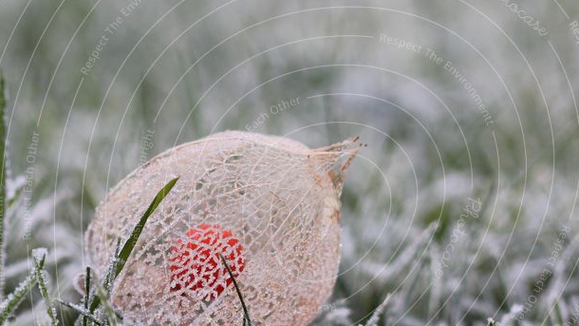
the red berry inside husk @ (205, 260) depth (from camera): 0.18 metres
